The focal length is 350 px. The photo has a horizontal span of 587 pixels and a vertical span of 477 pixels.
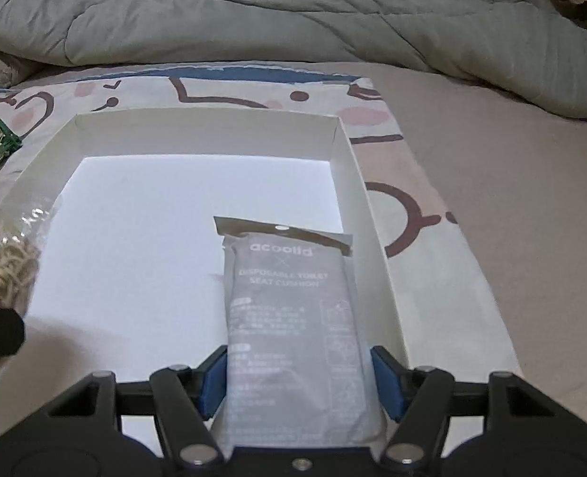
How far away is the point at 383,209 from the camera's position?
28.5 centimetres

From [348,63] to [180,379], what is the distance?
2.101ft

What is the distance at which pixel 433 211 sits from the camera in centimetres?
27.3

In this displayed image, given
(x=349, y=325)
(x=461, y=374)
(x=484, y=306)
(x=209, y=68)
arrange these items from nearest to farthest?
(x=349, y=325)
(x=461, y=374)
(x=484, y=306)
(x=209, y=68)

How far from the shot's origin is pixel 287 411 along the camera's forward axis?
0.106 metres

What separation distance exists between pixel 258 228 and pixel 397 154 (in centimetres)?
22.2

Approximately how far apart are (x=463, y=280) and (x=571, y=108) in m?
0.799

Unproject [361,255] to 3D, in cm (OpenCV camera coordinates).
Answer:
(4.5, 1.1, 22.7)

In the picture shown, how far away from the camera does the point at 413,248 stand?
25.2 centimetres

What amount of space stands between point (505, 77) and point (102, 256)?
81.9cm

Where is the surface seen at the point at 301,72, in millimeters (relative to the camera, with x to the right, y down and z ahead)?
(11, -265, 518)

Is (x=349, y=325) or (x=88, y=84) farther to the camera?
(x=88, y=84)

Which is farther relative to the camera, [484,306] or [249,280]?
[484,306]

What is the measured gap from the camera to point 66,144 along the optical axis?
0.285m

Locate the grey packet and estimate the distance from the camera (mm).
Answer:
(293, 316), 132 mm

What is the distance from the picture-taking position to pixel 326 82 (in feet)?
1.517

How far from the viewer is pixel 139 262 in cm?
23.4

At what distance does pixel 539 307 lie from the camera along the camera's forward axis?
10.06 inches
